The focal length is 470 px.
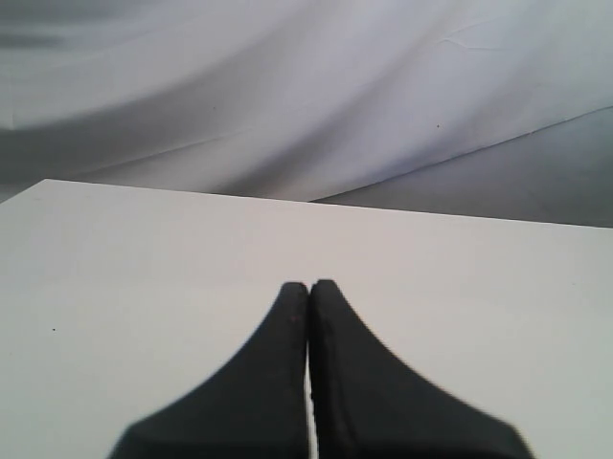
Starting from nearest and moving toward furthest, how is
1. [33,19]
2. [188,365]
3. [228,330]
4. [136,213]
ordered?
[188,365], [228,330], [136,213], [33,19]

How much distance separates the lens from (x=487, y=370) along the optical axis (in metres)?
0.401

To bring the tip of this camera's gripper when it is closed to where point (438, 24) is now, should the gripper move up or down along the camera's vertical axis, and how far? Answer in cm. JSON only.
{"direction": "up", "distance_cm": 34.4}

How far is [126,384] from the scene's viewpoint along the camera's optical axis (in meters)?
0.374

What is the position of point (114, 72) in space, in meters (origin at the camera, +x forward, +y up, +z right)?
(0.904, 0.259, -0.362)

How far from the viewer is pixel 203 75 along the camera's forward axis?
88.0cm

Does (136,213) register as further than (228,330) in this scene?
Yes

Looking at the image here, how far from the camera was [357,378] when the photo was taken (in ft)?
0.237

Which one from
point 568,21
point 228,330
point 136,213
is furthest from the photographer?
point 568,21

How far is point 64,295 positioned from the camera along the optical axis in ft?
1.570

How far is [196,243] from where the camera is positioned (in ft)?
1.923

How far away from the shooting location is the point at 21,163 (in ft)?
3.292

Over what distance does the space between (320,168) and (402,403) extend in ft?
2.866

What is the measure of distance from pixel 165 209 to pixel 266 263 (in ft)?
0.676

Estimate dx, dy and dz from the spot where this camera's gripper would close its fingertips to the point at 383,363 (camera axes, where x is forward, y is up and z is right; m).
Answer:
(-0.042, 0.006, 0.011)

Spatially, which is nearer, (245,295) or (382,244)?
(245,295)

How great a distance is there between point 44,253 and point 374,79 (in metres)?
0.593

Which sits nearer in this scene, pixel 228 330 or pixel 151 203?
pixel 228 330

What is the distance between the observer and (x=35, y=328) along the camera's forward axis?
43.1cm

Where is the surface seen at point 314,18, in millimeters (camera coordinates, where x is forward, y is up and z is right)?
(823, 330, 17)

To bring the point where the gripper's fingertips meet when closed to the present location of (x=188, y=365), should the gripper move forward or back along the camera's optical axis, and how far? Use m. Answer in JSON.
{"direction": "forward", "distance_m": 0.275}

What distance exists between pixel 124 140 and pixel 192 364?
0.673 meters

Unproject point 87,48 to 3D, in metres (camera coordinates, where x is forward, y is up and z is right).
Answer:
(0.902, 0.304, -0.412)

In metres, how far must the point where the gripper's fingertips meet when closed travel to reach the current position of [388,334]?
0.340

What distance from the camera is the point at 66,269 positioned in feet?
1.715

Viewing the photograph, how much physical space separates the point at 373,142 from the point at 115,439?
2.249 feet

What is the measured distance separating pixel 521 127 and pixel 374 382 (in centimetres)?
88.9
